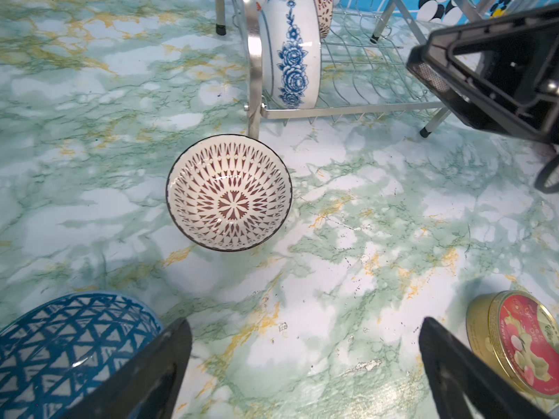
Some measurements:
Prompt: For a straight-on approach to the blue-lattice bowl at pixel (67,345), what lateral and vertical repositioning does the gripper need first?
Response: left 0.179m, down 0.089m

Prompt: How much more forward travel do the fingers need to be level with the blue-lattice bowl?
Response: about 0.051m

